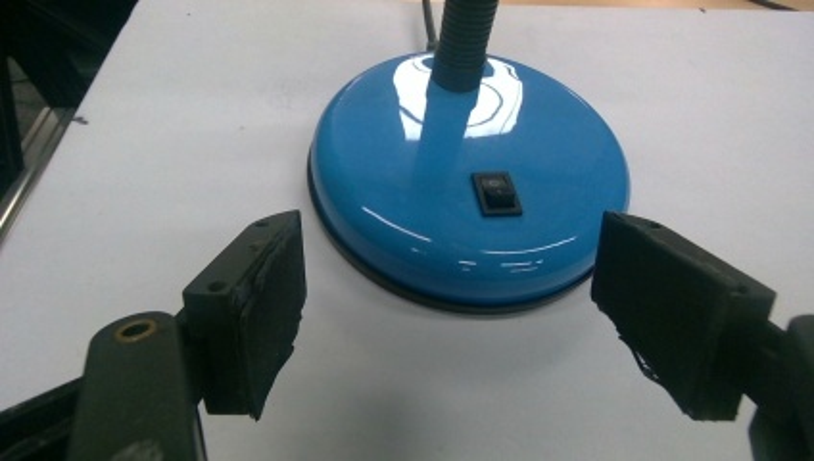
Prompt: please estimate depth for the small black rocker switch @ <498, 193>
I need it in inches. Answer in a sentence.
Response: The depth of the small black rocker switch @ <498, 193> is 6 inches.

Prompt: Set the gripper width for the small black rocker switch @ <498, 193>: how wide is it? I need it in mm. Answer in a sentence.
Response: For the small black rocker switch @ <498, 193>, the width is 14 millimeters.

